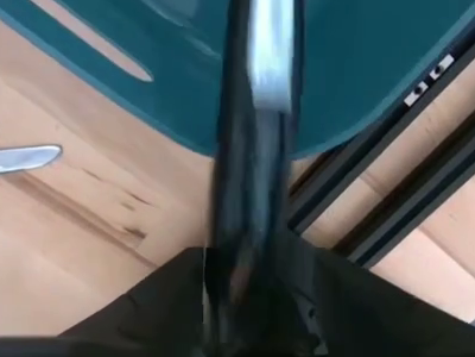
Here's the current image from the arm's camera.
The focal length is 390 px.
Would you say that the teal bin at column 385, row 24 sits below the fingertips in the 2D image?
No.

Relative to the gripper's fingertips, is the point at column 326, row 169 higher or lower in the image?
Higher.

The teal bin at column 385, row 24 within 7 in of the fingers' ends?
Yes.

